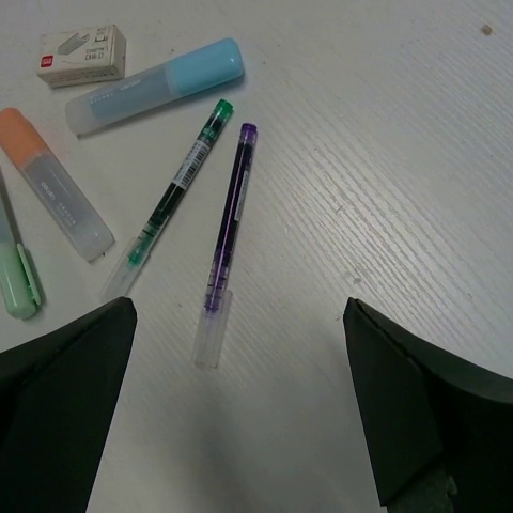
[request] To grasp the small white staple box, what opening width is needed?
[reply] About 3.2 cm, judging by the image.
[request] What's the minimum gripper opening that fits around the light-blue highlighter?
[reply] About 2.2 cm, judging by the image.
[request] What would a ruler say the small white staple box is, lengthwise?
[reply] 5.7 cm end to end.
